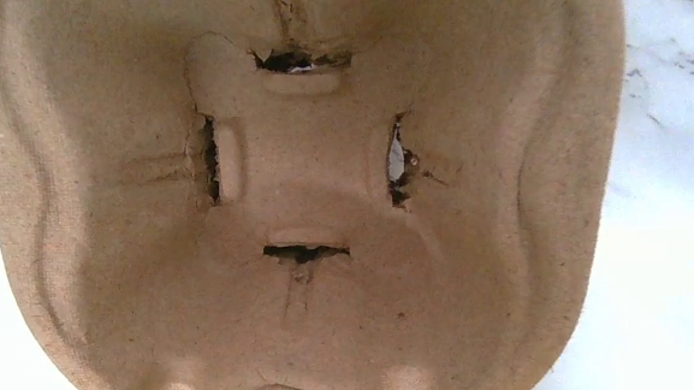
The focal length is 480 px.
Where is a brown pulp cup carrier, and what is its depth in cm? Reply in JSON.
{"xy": [297, 149], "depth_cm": 11.6}
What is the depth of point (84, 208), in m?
0.086
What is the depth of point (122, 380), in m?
0.094
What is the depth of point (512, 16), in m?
0.074
